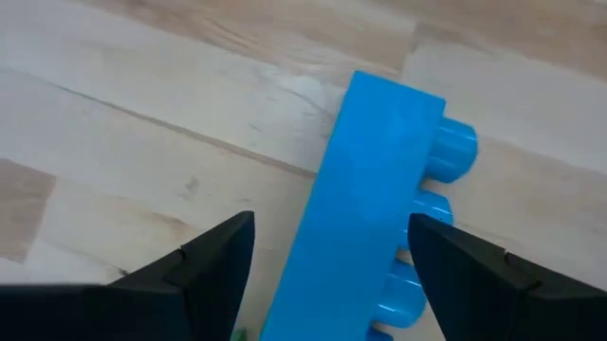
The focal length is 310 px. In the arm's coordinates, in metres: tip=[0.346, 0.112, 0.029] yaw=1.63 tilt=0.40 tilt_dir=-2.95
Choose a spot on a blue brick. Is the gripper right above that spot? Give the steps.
Blue brick: at (365, 213)
Where the gripper would land: (332, 222)
Gap right in the picture ≈ 0.012 m
Gap up in the picture ≈ 0.003 m
Picture right, in the arm's axes = (cos(yaw), sin(yaw)) = (cos(1.63), sin(1.63)) = (-0.059, 0.998)
Picture up, in the arm's axes = (-sin(yaw), cos(yaw)) = (-0.998, -0.059)
Move = gap right × picture right + gap up × picture up = 0.012 × (-0.059, 0.998) + 0.003 × (-0.998, -0.059) = (-0.004, 0.012) m
Goal = tip + move = (0.346, 0.112) + (-0.004, 0.012) = (0.342, 0.124) m
Distance to move = √((-0.004)² + 0.012²) = 0.013 m
Lined up (within 0.02 m)? 0.013 < 0.02, so yes
